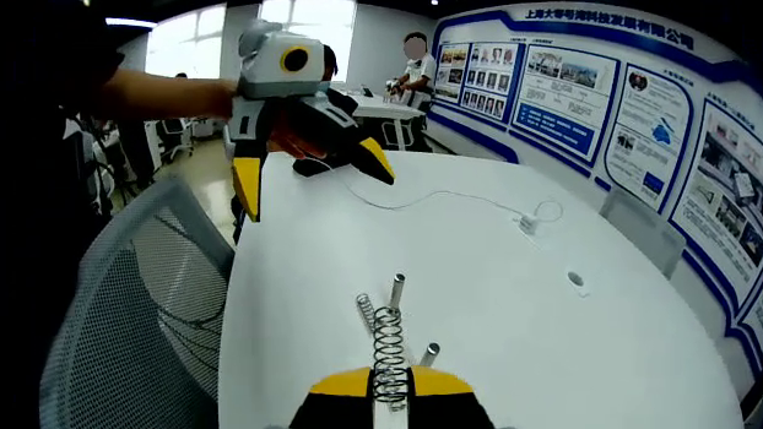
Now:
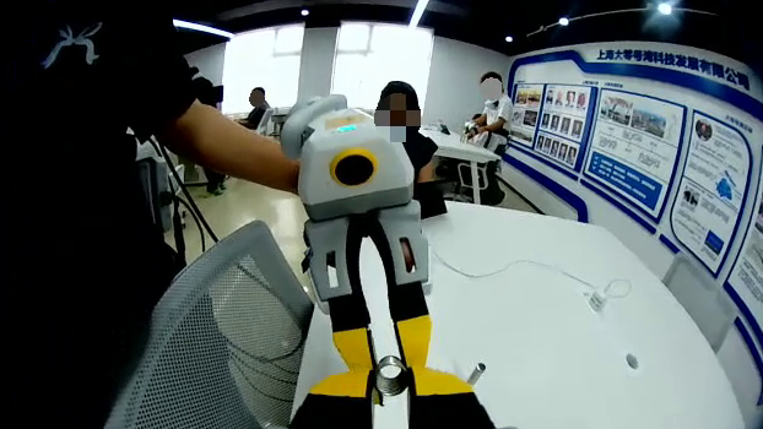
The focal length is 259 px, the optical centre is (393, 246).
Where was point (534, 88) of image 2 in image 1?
[459, 48]
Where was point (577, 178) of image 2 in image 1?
[505, 129]
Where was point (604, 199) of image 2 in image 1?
[534, 147]
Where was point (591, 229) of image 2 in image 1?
[516, 167]
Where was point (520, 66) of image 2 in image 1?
[446, 28]
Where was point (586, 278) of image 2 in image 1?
[516, 207]
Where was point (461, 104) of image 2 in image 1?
[385, 69]
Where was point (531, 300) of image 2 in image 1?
[455, 226]
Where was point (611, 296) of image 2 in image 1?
[542, 219]
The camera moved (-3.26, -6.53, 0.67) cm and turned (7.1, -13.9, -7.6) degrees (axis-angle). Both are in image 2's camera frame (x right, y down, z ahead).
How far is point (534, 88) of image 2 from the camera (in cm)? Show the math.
In image 1: (459, 48)
Lens distortion: too large to triangulate
Depth ≈ 300.1 cm
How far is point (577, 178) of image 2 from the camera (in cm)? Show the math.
In image 1: (505, 129)
Lens distortion: too large to triangulate
Depth ≈ 236.4 cm
